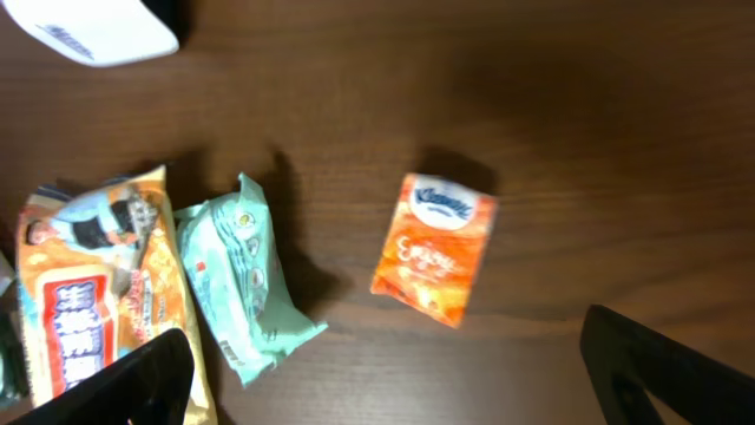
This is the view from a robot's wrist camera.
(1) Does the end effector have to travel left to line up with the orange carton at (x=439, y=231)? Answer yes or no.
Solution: No.
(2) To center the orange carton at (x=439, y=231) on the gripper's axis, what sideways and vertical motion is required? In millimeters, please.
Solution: 35 mm to the right; 25 mm down.
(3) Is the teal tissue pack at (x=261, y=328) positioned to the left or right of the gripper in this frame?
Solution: Left.
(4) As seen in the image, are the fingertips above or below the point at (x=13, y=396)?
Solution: Above.
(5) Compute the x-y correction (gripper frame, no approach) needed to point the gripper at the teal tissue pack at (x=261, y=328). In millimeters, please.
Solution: 62 mm to the left; 74 mm down.
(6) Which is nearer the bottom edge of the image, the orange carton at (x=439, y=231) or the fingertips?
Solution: The fingertips.
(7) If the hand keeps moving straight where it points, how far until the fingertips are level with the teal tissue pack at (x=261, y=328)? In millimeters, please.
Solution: 90 mm.
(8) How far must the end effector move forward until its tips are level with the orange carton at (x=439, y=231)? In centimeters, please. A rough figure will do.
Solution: 11 cm.
